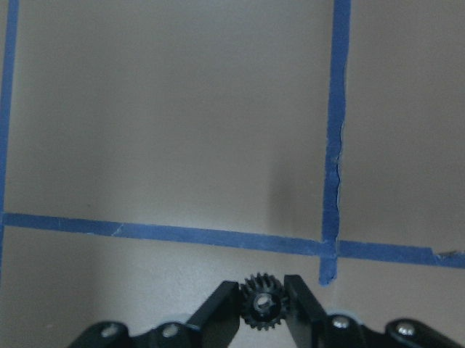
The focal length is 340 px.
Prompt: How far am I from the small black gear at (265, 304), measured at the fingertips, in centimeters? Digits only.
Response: 3.3

